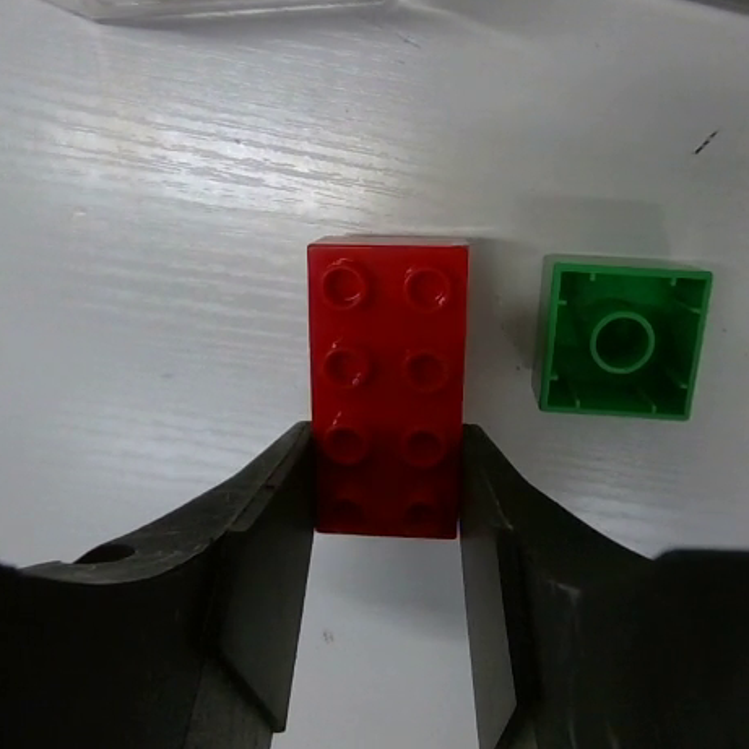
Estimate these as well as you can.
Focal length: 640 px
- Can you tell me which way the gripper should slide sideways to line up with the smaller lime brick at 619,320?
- right
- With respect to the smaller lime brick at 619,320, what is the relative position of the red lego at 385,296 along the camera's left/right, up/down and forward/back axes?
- left 4.9 cm, then up 0.4 cm, then back 1.1 cm
